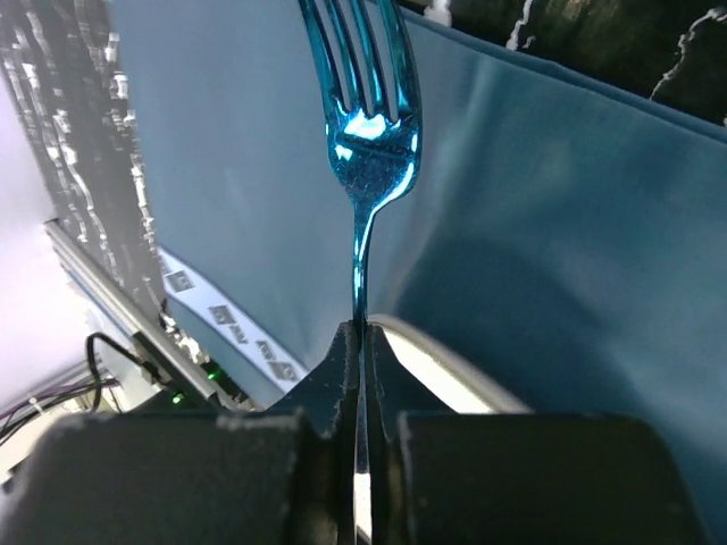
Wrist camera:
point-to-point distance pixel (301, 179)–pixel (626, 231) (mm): 121
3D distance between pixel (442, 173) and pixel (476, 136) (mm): 17
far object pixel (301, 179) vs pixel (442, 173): pixel (301, 179)
